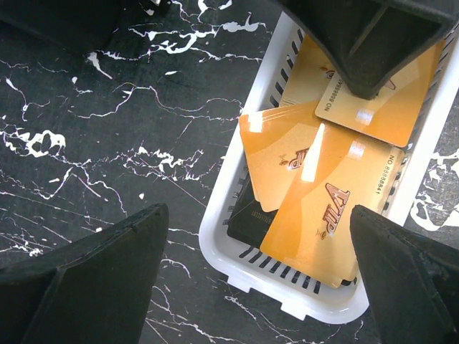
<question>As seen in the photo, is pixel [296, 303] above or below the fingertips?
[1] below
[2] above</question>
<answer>1</answer>
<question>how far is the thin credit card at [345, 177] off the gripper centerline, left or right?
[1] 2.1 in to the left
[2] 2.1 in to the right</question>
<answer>2</answer>
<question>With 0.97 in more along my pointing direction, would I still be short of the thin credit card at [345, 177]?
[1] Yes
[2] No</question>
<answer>1</answer>
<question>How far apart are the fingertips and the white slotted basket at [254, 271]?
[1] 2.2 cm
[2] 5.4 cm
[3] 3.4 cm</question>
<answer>2</answer>
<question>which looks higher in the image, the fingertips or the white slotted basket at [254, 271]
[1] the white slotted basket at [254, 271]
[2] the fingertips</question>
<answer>2</answer>
